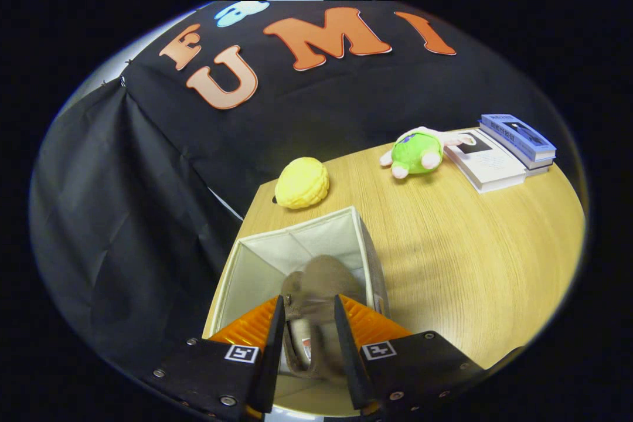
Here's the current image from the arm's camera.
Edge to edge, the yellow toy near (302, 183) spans 14.7 cm.
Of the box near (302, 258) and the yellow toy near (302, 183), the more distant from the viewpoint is the yellow toy.
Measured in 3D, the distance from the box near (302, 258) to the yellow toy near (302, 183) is 25.7 cm.
